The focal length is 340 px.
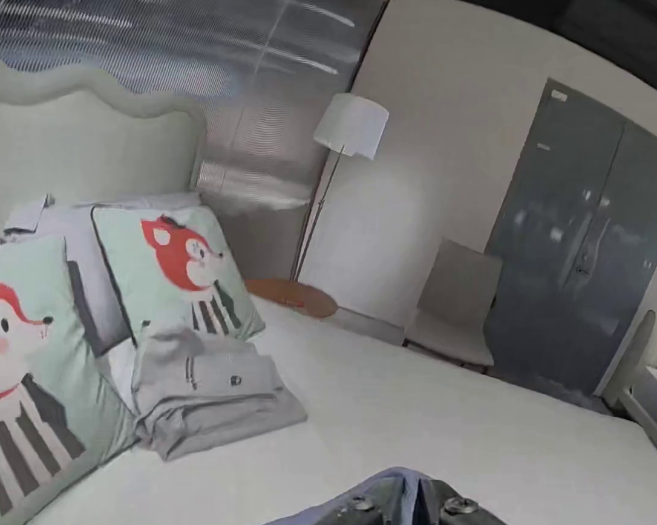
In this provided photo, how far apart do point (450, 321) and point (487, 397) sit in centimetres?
86.5

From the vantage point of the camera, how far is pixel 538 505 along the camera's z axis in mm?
468

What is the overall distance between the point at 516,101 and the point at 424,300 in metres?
1.722

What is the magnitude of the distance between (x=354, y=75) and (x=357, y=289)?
169.8 cm

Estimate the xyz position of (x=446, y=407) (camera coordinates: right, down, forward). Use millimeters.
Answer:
(298, 372, 792)

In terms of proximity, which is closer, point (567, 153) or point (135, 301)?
point (135, 301)

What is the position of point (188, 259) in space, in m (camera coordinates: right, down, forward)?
(-0.339, -0.019, 0.807)

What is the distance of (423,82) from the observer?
2.372 metres

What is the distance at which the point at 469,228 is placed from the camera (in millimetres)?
2403

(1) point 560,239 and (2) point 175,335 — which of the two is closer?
(2) point 175,335

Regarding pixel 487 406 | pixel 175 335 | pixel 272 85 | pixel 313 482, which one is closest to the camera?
pixel 313 482

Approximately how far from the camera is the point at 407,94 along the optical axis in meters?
2.419

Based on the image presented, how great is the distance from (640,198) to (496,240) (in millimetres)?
1286

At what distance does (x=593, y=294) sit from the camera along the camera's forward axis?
7.022 feet

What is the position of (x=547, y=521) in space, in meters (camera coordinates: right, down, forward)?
(0.396, 0.486, 0.424)

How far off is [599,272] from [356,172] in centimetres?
206.0

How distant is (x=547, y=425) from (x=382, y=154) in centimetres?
218.5

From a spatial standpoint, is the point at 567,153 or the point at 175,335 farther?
the point at 567,153

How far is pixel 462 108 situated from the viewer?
7.576 ft

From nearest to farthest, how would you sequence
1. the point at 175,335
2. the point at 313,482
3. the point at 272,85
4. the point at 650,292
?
1. the point at 313,482
2. the point at 175,335
3. the point at 272,85
4. the point at 650,292

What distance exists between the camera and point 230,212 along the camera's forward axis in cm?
173.8

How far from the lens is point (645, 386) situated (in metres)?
1.668

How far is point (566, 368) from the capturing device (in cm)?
227.5
